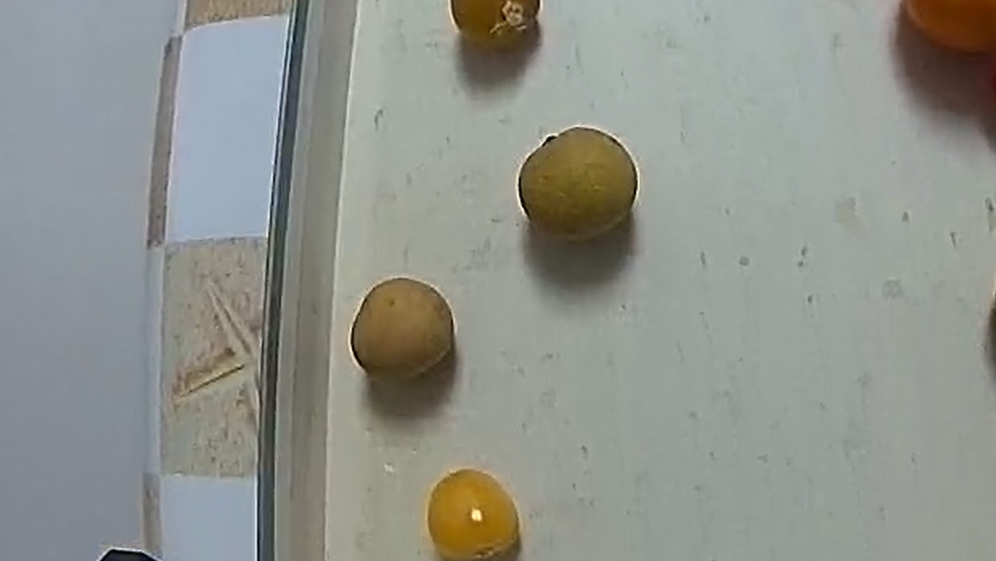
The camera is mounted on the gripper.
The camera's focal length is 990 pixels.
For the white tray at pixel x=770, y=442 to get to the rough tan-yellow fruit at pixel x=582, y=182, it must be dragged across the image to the left.
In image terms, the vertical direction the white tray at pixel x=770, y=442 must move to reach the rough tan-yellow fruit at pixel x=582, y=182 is up.
